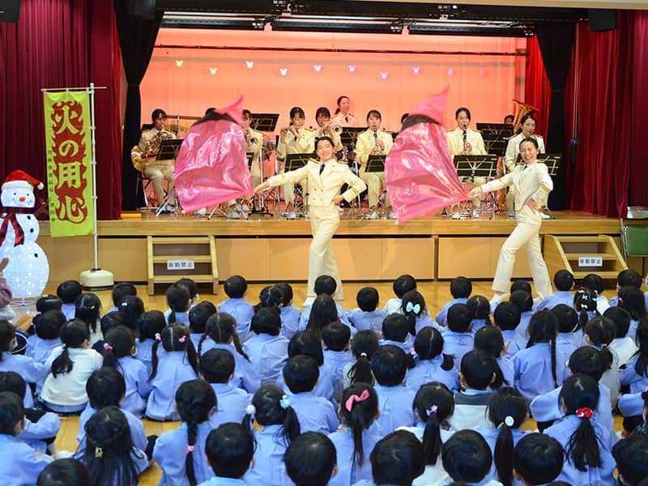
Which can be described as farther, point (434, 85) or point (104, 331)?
point (434, 85)

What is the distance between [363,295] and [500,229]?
4.30 meters

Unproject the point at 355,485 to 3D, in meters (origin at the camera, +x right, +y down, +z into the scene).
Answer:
(0.12, 0.92, 3.31)

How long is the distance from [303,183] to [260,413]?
25.3 feet

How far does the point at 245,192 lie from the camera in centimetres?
808

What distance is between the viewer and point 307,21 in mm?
12656

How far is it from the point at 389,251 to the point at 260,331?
4509 millimetres

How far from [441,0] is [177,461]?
7094mm

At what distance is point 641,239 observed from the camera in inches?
389

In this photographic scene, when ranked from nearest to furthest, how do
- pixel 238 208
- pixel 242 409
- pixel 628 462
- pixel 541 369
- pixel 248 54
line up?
pixel 628 462 < pixel 242 409 < pixel 541 369 < pixel 238 208 < pixel 248 54

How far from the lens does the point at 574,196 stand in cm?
1162

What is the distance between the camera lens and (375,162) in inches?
402

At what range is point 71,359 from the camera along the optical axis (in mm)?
5020

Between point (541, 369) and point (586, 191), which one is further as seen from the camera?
point (586, 191)

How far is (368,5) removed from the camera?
1145 cm

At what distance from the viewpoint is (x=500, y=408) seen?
12.1ft

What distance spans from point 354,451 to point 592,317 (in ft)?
7.90

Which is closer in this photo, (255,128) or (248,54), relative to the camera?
(255,128)

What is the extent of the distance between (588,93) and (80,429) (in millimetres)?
8663

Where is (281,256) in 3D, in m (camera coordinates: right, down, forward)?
(-0.47, 0.15, 9.67)

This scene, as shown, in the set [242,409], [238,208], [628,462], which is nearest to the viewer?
[628,462]

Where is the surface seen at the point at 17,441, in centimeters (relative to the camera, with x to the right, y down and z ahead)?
(-133, 86, 380)

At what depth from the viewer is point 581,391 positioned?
379 cm
